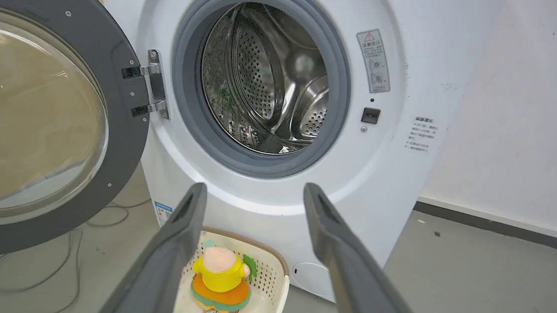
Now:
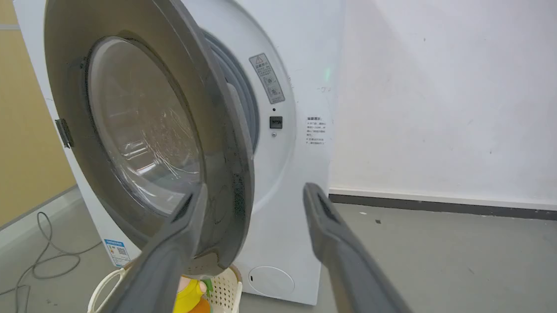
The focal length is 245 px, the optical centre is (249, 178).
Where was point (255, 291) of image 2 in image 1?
[298, 285]
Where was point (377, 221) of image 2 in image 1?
[436, 233]
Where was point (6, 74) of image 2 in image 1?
hidden
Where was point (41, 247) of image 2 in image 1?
hidden
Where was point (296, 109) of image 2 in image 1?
[404, 105]
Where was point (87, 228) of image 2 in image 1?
[136, 184]
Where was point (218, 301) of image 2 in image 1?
[259, 286]
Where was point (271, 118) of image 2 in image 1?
[366, 109]
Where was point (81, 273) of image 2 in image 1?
[128, 227]
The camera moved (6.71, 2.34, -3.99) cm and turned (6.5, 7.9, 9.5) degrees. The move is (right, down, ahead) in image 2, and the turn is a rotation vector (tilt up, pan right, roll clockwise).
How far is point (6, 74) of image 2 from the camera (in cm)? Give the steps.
Match in image 1: hidden, so can't triangulate
Estimated depth ≈ 87.9 cm
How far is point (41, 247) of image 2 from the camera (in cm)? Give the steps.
Match in image 1: hidden, so can't triangulate
Estimated depth ≈ 92.1 cm
